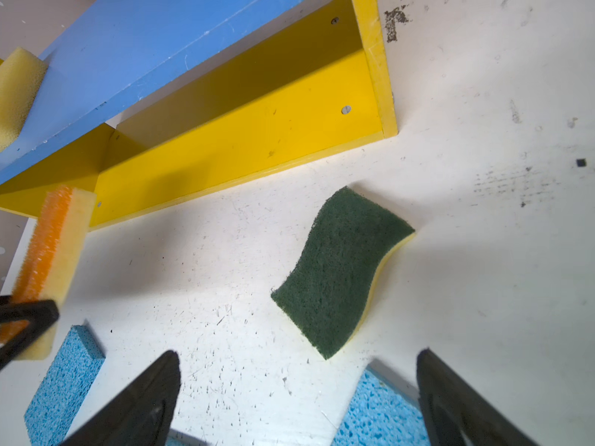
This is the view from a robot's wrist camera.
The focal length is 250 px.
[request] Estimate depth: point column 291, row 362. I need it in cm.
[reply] About 21.3 centimetres
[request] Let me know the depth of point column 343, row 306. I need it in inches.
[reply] About 7.3 inches
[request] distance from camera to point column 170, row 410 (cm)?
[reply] About 8.9 centimetres
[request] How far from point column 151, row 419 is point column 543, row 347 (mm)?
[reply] About 205 millimetres
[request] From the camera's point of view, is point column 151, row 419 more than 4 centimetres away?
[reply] Yes
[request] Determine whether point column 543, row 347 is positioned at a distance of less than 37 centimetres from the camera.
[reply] Yes
